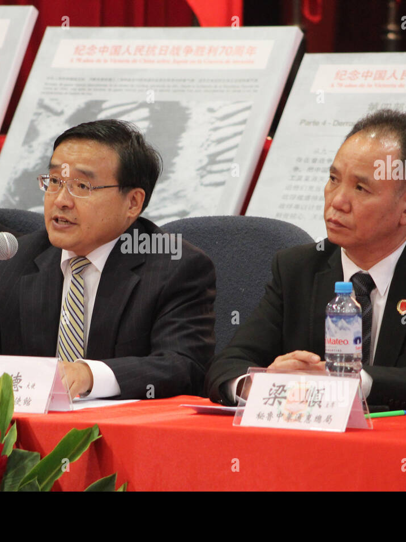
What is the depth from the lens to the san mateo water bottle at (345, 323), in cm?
517.4
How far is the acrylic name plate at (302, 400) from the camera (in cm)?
492.7
